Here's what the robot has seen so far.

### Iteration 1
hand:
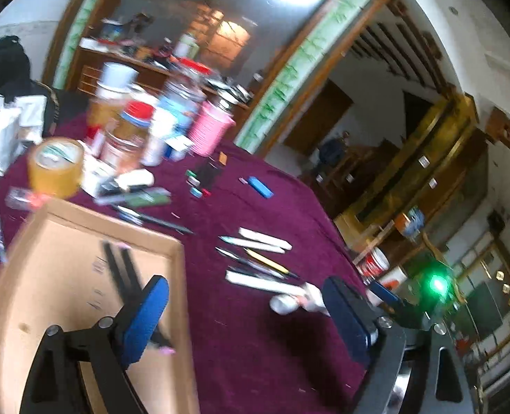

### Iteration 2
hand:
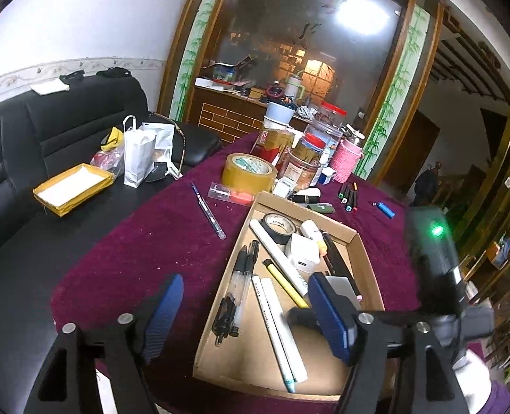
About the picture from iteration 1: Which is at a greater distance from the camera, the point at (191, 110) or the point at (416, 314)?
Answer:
point at (191, 110)
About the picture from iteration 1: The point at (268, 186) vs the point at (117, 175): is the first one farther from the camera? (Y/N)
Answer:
Y
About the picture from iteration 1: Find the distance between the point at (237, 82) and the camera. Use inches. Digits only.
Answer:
48.5
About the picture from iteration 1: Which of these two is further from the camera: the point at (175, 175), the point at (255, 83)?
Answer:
point at (255, 83)
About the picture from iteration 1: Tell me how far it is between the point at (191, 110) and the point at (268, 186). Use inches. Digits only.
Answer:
13.5
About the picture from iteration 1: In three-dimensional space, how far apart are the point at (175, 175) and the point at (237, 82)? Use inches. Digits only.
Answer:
43.0
